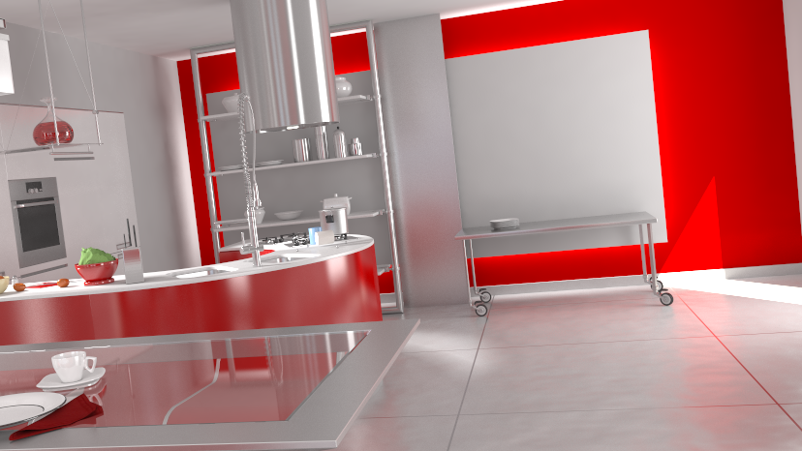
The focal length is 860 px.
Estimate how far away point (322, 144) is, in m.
7.545
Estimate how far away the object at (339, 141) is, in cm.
750.8
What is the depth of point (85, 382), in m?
1.596
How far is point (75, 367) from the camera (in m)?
1.574
